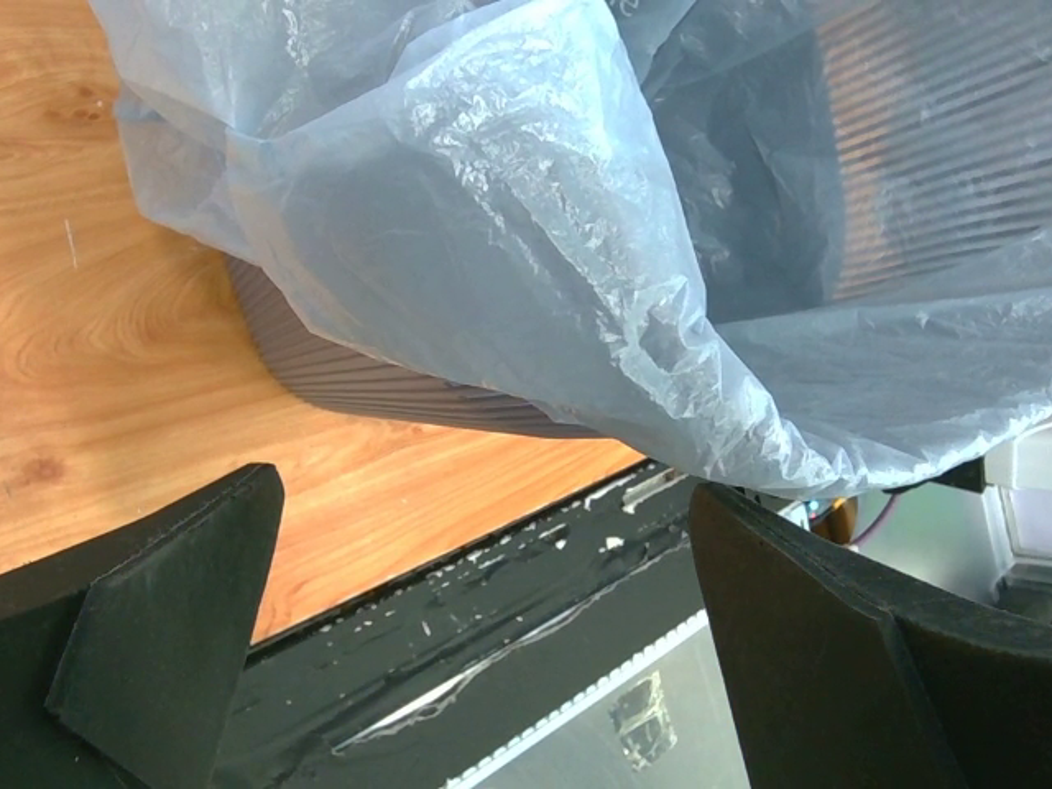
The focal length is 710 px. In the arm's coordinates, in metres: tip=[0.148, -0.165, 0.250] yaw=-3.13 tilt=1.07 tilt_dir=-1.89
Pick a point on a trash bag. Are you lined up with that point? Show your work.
Trash bag: at (756, 226)
Where the gripper would land if lowered vertically: (241, 477)
Offset right in the image ~ 0.167 m
Offset up in the image ~ 0.111 m
Image right, in the arm's axes = (cos(yaw), sin(yaw)) = (cos(-3.13), sin(-3.13)) = (-1.000, -0.012)
Image up, in the arm's axes = (-sin(yaw), cos(yaw)) = (0.012, -1.000)
Move = offset right * image right + offset up * image up = 0.167 * (-1.000, -0.012) + 0.111 * (0.012, -1.000) = (-0.166, -0.113) m
New position = tip + move = (0.148, -0.165) + (-0.166, -0.113) = (-0.018, -0.278) m
Length of the move = sqrt((-0.166)**2 + (-0.113)**2) = 0.201 m
Lined up (within 0.02 m)? 0.201 >= 0.02, so no
